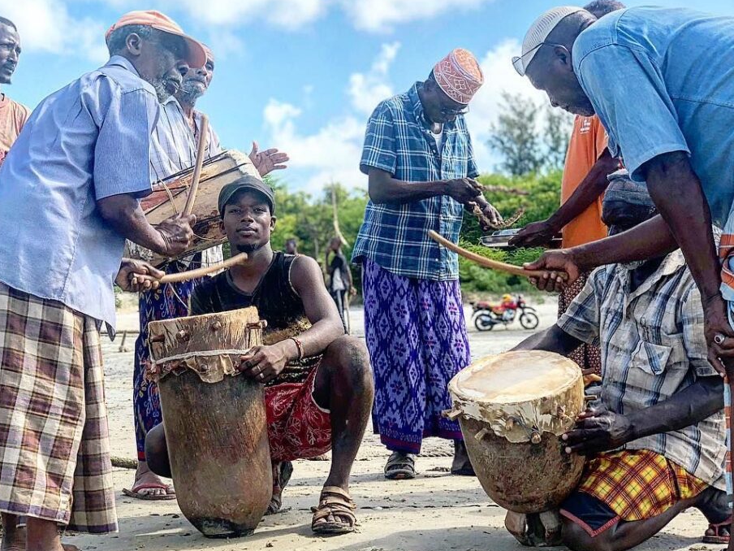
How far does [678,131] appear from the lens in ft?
8.23

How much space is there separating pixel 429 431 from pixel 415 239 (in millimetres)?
1095

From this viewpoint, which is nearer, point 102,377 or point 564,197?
point 102,377

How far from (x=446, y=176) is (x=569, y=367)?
2.24m

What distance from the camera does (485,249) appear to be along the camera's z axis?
536 cm

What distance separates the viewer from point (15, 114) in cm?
478

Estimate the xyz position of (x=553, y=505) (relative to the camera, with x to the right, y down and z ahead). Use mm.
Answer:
(673, 829, 3267)

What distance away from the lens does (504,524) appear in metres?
3.53

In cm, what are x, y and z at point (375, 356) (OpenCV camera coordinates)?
(5, 47, 523)

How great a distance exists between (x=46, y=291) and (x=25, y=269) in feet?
0.34

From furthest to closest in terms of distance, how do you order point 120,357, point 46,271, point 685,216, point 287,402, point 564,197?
point 120,357
point 564,197
point 287,402
point 46,271
point 685,216

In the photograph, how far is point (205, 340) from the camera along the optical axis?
11.1ft

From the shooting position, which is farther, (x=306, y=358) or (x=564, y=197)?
(x=564, y=197)

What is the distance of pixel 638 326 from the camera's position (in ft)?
11.3

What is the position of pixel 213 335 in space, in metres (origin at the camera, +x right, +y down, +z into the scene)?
(-0.57, 0.22, 3.39)

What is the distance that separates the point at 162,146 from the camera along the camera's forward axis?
4565 mm

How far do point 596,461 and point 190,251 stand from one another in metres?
2.08

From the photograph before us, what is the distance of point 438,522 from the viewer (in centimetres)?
368

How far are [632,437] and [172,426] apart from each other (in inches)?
67.2

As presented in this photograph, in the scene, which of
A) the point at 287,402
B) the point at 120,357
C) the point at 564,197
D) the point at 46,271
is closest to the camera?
the point at 46,271

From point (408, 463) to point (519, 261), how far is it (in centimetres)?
140

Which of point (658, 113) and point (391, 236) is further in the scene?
point (391, 236)

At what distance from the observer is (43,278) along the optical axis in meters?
3.04
